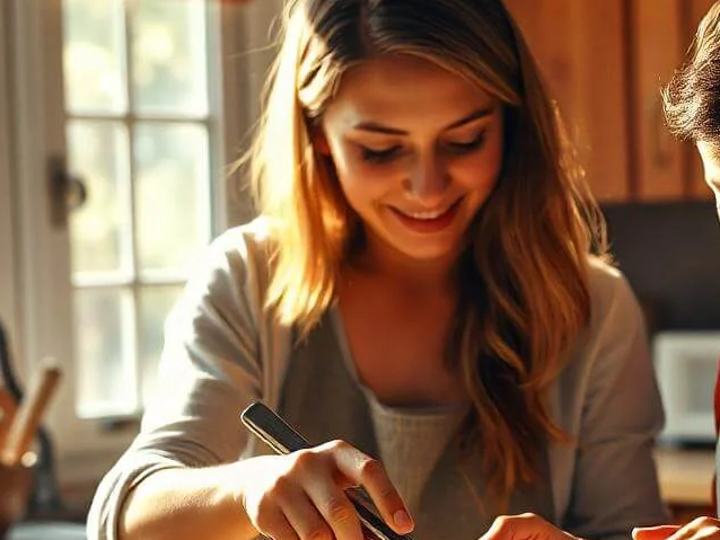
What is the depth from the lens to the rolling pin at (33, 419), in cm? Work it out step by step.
Edges: (54, 362), (9, 466)
True size across the line of sight ≈ 17.0 cm
Size in pixels = √((54 - 9)² + (466 - 362)²) = 113 px
Focal length ≈ 1720 px
Depth = focal length × true size / size in pixels = 1720 × 17.0 / 113 = 258.8 cm
